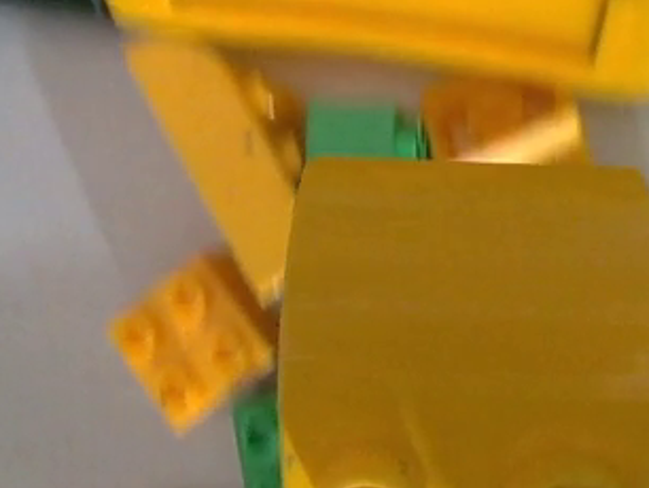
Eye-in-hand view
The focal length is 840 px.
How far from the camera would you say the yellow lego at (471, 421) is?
~7cm
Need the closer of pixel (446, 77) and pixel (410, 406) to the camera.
Pixel (410, 406)
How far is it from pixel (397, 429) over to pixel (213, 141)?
~13cm
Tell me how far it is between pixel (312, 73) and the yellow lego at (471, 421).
~16cm
